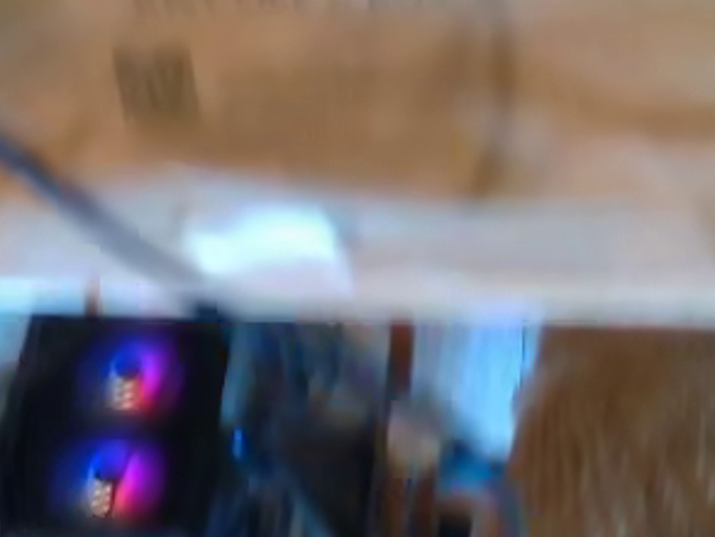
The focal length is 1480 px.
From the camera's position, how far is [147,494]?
1679 mm

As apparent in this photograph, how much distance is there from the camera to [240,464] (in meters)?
1.92

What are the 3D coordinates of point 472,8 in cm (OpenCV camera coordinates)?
(3.7, -8.4, 49.1)

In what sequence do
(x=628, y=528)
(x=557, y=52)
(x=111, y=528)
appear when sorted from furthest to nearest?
(x=111, y=528) > (x=628, y=528) > (x=557, y=52)

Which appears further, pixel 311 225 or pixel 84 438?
pixel 84 438

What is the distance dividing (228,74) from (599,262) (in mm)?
172

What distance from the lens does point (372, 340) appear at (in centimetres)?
205.2

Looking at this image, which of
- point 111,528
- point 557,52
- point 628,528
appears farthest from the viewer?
point 111,528

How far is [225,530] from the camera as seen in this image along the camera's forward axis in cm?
183.1

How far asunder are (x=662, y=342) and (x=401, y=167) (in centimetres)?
69.5

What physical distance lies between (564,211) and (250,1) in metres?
0.15

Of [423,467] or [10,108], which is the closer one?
[10,108]

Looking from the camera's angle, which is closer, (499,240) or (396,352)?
(499,240)

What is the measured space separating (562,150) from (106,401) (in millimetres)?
1256

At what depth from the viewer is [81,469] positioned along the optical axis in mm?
1694

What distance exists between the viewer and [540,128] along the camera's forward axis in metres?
0.54

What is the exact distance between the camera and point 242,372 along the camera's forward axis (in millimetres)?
1869

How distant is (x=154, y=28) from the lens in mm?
512

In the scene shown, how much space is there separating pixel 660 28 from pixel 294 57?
122 millimetres

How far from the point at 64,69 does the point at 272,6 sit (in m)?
0.09

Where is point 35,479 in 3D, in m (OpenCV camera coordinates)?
(-0.372, 0.243, 1.692)

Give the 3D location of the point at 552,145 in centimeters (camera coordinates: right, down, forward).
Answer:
(7.0, -4.4, 54.2)

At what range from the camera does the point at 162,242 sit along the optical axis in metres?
0.62
